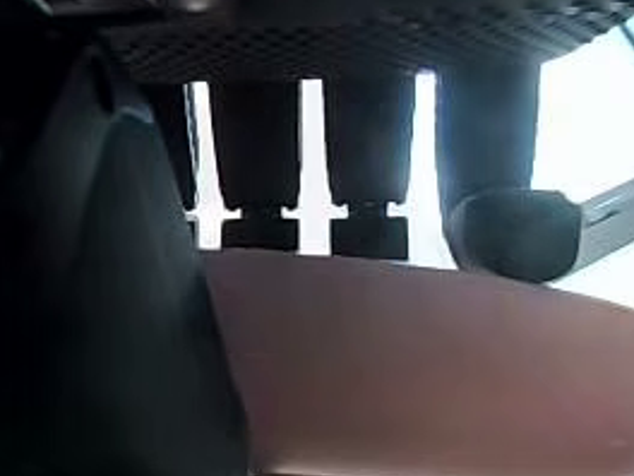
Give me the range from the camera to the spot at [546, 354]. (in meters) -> 0.097 meters
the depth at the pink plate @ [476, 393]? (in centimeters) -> 9.4 centimeters
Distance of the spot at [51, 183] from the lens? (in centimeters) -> 4.7 centimeters
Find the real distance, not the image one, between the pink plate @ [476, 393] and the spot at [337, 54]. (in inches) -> 1.8 inches
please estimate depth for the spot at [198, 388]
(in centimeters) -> 6.6 centimeters
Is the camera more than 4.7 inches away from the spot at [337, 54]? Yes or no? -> no
